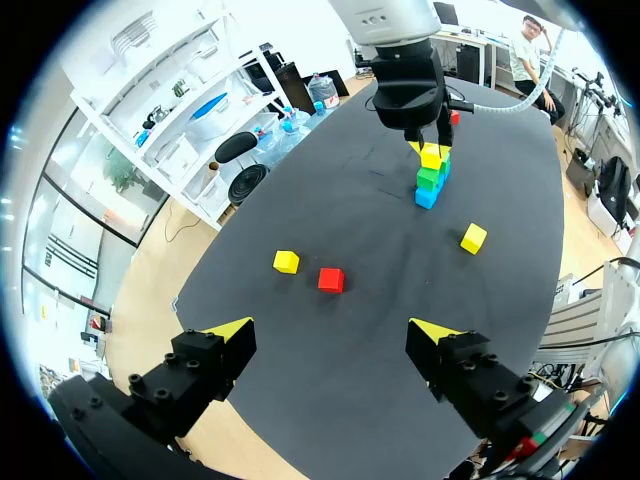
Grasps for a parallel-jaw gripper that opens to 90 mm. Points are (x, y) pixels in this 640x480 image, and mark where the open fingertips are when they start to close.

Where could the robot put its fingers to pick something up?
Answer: [[458, 233], [484, 249]]

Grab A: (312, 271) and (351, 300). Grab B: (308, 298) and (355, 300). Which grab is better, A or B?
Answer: A

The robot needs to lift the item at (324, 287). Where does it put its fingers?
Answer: [[325, 264], [347, 298]]

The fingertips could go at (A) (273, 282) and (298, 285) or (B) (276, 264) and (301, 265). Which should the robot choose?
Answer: B

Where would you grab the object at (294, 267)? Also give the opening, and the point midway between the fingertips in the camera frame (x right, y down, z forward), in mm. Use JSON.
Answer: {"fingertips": [[275, 273], [303, 254]], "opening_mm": 60, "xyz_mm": [-71, 35, 363]}

